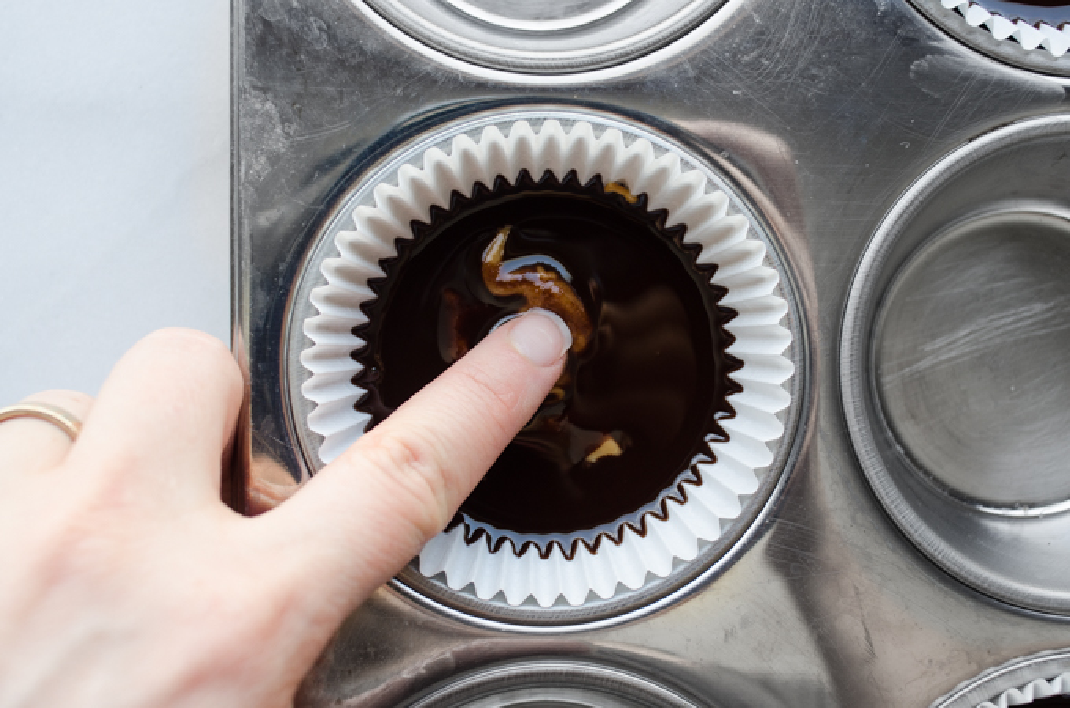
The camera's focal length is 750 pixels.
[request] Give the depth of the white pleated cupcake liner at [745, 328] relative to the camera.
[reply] 10.5 cm
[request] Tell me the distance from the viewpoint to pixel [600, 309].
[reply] 11.2 cm
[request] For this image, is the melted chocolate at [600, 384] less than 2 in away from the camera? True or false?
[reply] false
